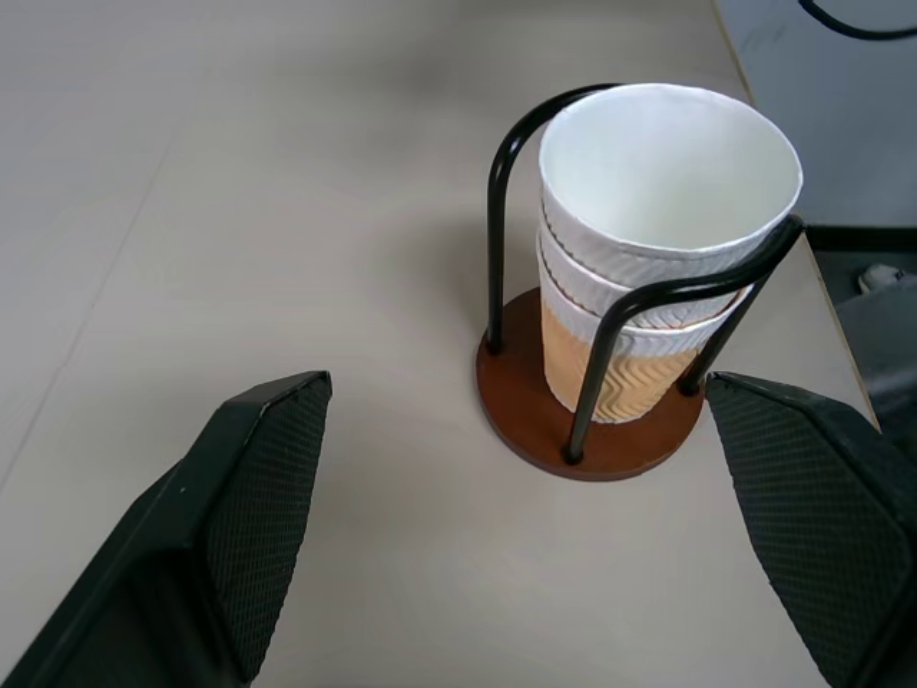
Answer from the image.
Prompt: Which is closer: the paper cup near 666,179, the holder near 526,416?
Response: paper cup

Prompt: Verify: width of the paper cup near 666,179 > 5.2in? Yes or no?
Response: no

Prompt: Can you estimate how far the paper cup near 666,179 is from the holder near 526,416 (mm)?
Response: 115

